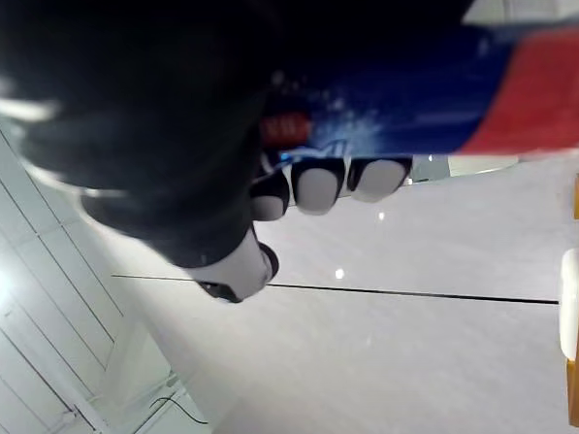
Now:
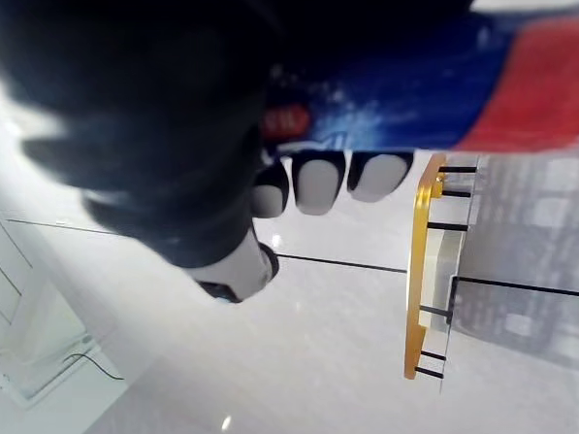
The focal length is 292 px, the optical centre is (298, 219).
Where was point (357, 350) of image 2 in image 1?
[477, 395]
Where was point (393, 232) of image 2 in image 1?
[514, 258]
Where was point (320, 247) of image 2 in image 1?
[423, 280]
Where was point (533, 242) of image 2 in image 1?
out of view
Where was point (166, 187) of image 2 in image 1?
on the gripper
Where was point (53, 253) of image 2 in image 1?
[146, 301]
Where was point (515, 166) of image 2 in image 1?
out of view
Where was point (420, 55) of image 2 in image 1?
on the gripper
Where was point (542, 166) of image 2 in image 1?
out of view
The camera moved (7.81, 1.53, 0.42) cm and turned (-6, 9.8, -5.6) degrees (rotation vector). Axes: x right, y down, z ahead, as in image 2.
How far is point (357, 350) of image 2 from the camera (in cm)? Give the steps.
In image 1: (477, 395)
Lens distortion: small
Without the rotation = (477, 395) rotated by (6, -9.8, 5.6) degrees = (393, 356)
Parallax in x = 393 - 357 = 36 px
Pixels from centre = 393 - 298 = 95 px
Depth = (focal length * move right - pixels from centre * move ahead) / parallax = (292 * 7.81 - 95 * 0.42) / 36 = (2280.52 - 39.9) / 36 = 2240.62 / 36 = 62.2 cm
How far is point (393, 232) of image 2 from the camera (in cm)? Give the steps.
In image 1: (514, 258)
Lens distortion: small
Without the rotation = (514, 258) rotated by (6, -9.8, 5.6) degrees = (440, 241)
Parallax in x = 440 - 393 = 47 px
Pixels from centre = 440 - 298 = 142 px
Depth = (focal length * move right - pixels from centre * move ahead) / parallax = (292 * 7.81 - 142 * 0.42) / 47 = (2280.52 - 59.64) / 47 = 2220.88 / 47 = 47.3 cm
